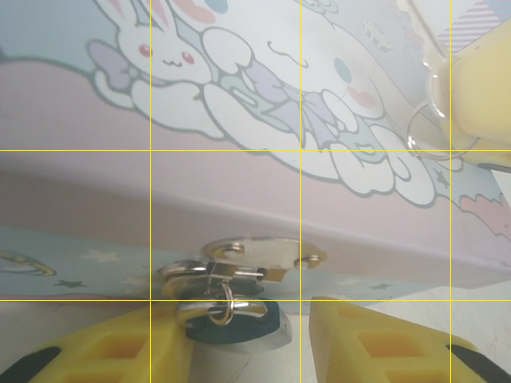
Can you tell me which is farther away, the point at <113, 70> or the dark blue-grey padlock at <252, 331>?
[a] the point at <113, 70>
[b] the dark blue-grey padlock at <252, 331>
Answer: [b] the dark blue-grey padlock at <252, 331>
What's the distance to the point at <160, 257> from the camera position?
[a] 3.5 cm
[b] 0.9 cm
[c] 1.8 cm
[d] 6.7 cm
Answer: [d] 6.7 cm
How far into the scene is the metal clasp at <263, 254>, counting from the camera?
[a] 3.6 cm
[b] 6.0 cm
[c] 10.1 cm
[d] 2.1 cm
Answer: [b] 6.0 cm
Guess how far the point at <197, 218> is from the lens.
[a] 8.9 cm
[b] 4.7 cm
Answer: [b] 4.7 cm
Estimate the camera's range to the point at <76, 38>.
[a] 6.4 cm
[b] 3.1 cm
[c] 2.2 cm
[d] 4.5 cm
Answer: [d] 4.5 cm
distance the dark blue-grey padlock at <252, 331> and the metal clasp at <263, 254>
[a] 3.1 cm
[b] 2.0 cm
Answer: [a] 3.1 cm
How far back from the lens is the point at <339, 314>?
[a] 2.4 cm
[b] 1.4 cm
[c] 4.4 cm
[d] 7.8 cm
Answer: [d] 7.8 cm
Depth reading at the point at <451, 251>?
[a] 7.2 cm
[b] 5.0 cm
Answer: [a] 7.2 cm
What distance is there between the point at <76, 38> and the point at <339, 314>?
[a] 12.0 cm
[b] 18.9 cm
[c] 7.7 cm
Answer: [c] 7.7 cm
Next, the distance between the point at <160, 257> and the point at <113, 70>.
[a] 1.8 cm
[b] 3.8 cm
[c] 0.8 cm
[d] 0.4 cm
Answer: [b] 3.8 cm
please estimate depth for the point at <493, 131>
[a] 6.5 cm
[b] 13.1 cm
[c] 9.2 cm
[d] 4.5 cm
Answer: [a] 6.5 cm
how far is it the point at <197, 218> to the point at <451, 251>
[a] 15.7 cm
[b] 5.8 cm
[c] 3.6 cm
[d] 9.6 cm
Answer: [b] 5.8 cm
